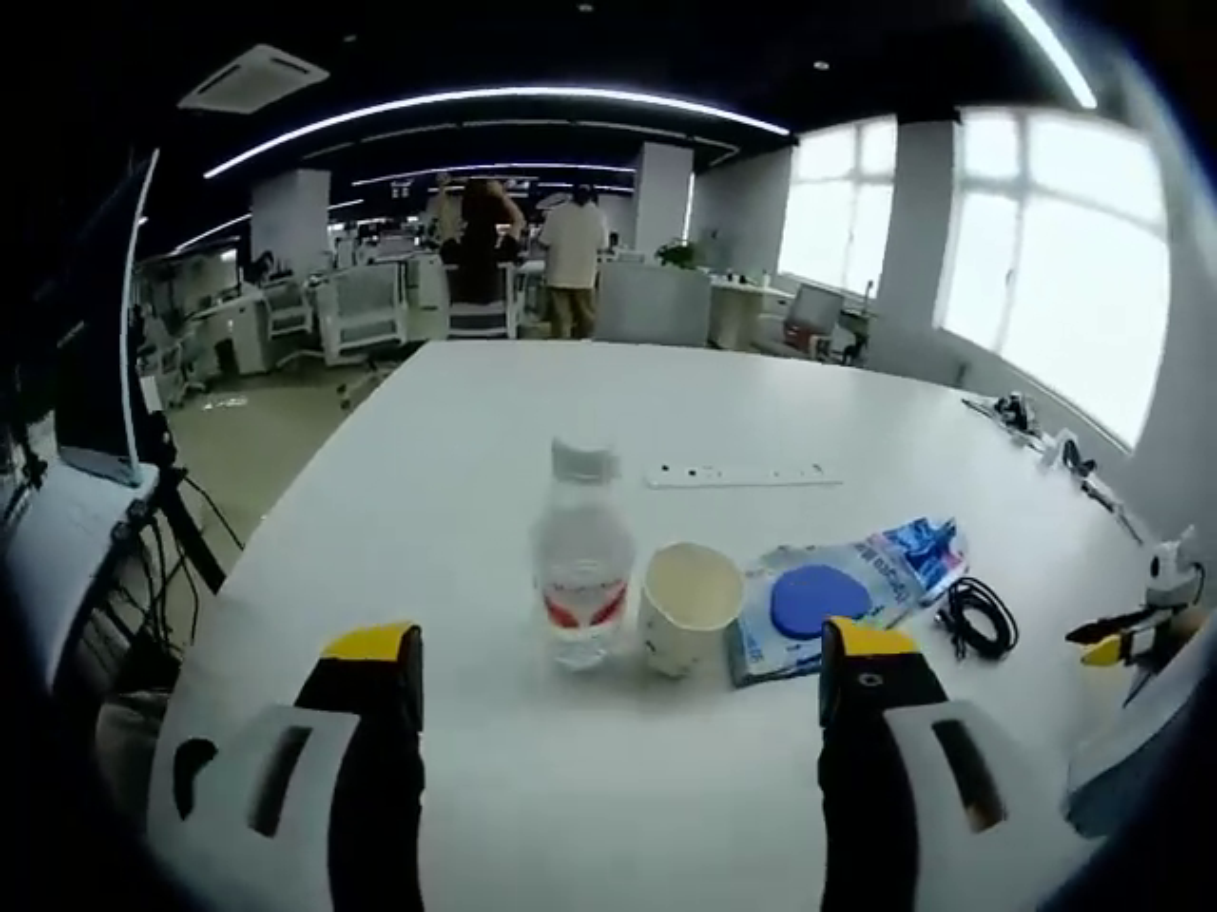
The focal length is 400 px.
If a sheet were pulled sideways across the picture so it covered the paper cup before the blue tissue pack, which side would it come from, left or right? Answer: Left
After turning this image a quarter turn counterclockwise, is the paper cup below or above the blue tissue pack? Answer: Below
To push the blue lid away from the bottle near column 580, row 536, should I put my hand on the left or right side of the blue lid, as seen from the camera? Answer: Left
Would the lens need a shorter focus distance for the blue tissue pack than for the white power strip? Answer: Yes
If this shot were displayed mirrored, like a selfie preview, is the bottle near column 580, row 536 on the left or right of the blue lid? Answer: Right
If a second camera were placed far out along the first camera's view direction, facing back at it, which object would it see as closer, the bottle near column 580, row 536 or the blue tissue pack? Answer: The blue tissue pack
